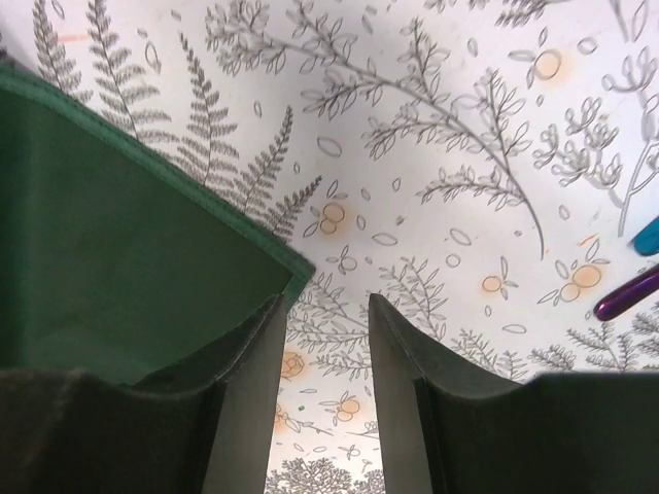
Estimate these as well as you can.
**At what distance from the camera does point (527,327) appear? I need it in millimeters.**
191 millimeters

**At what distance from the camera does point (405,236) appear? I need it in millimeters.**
170 millimeters

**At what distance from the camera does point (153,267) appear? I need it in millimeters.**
177 millimeters

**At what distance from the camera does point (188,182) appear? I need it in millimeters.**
160 millimeters

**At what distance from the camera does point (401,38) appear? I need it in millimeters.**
138 millimeters

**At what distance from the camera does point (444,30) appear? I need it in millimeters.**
136 millimeters

